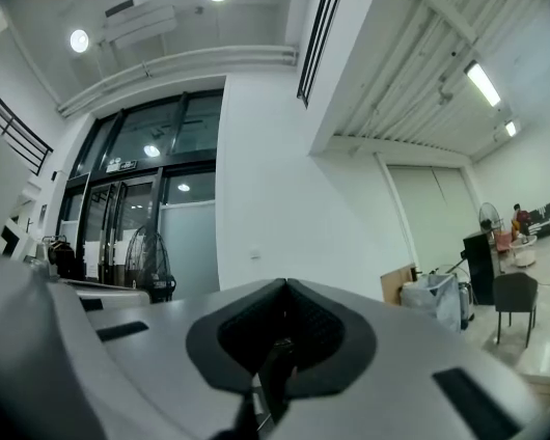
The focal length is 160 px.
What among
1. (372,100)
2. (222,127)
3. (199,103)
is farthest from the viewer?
(199,103)

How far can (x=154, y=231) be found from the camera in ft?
5.786

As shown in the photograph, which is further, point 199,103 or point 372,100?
point 199,103

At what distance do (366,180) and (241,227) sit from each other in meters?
1.741

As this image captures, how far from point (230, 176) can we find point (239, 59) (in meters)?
2.706

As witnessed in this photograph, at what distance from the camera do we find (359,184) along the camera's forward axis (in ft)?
6.113

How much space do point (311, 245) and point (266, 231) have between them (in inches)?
19.50

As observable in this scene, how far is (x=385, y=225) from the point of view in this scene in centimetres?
174.5

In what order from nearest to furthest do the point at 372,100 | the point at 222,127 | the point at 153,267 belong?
the point at 372,100, the point at 153,267, the point at 222,127

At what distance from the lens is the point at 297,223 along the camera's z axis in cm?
165.7

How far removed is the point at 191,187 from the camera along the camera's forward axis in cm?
209.3

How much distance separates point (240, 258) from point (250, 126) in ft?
5.723

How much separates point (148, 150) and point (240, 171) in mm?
1882

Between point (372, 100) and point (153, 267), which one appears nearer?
point (372, 100)

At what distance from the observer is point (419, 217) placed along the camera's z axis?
199.4cm

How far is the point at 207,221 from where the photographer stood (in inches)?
75.35

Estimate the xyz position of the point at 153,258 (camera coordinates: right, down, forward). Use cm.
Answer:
(-151.9, 51.4, 169.9)

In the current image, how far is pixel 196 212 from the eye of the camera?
1944 millimetres

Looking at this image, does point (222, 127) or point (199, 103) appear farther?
point (199, 103)

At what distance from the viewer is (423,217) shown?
200.6 cm

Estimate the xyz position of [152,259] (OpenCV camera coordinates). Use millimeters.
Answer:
(-1526, 526, 1687)

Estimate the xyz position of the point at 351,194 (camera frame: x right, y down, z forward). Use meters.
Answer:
(0.953, -0.306, 1.808)

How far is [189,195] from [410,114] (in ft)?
11.054
